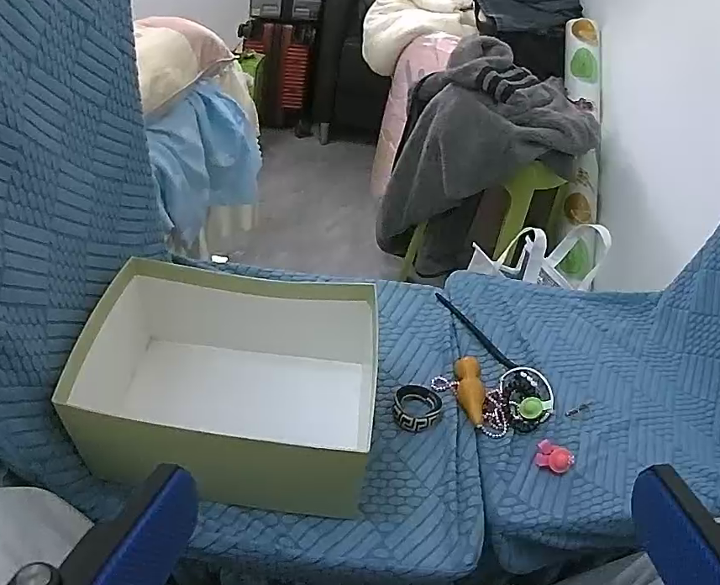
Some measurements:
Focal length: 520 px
Q1. Please report the distance between the lens and the point at (617, 81). Measure in centimetres. A rough figure will do. Number only.
A1. 105

Q2. Please report the distance between the lens and the point at (539, 29). Measure in centimetres. A rough figure will do. Number only.
A2. 117

Q3. What's nearer the camera in this picture, the point at (409, 118) or the point at (634, 296)?
A3. point at (634, 296)

Q4. Depth reading at the point at (298, 97)? Measure in centimetres. A rough figure will do. Number only.
A4. 182

Q5. What's the camera's distance to the point at (383, 238)? Measure in centimetres. A rough figure will do. Number only.
A5. 127

